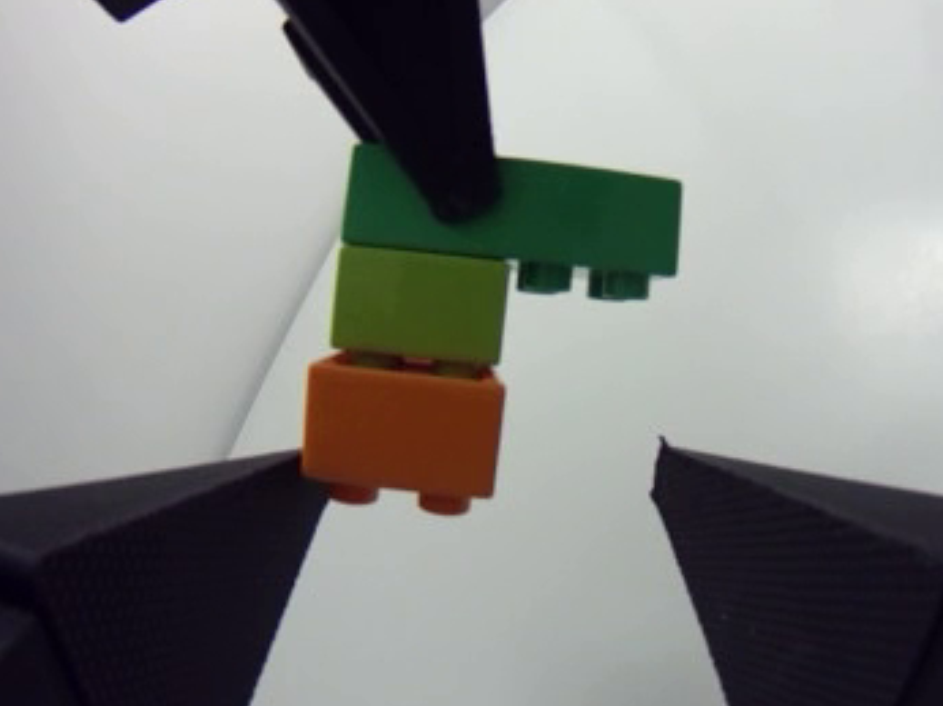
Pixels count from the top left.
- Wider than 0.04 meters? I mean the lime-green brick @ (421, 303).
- No.
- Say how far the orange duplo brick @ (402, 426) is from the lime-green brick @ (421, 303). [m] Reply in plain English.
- The distance of the orange duplo brick @ (402, 426) from the lime-green brick @ (421, 303) is about 0.022 meters.
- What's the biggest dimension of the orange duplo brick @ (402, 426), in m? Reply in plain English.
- The maximum extent of the orange duplo brick @ (402, 426) is roughly 0.032 meters.
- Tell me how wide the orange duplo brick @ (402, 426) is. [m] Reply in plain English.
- The estimated width of the orange duplo brick @ (402, 426) is 0.020 meters.
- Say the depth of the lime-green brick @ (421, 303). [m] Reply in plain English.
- From where the picture was taken, the lime-green brick @ (421, 303) is about 0.108 meters away.
